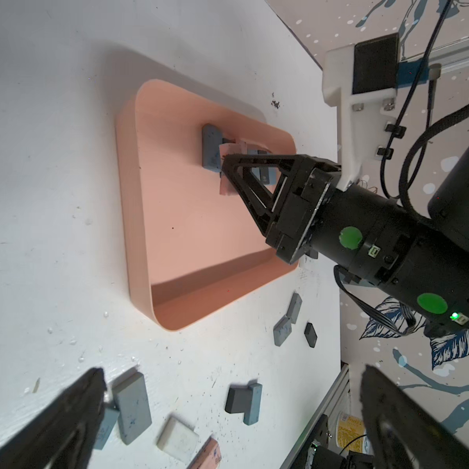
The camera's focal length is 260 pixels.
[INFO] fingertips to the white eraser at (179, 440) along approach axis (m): 0.079
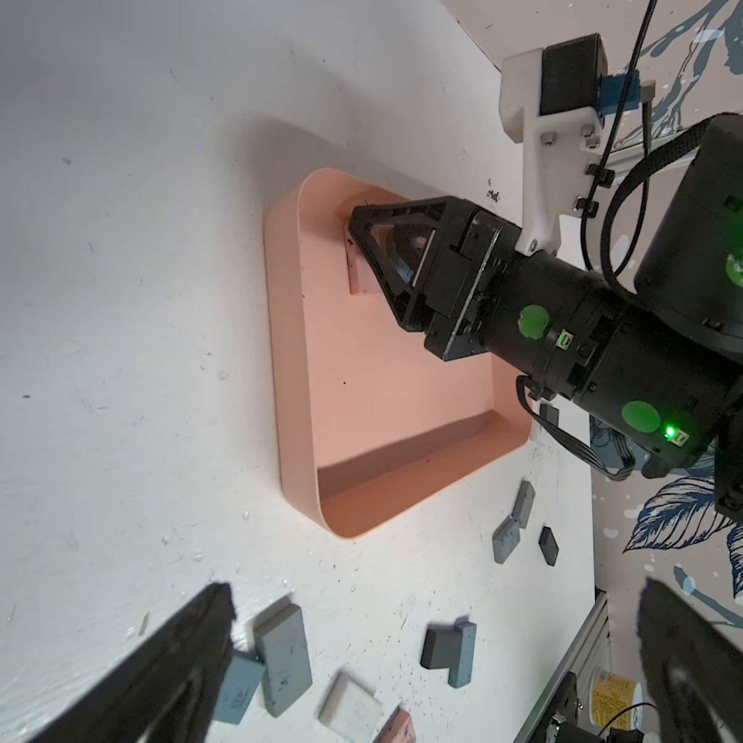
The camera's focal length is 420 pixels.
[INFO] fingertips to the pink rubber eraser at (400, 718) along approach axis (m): 0.100
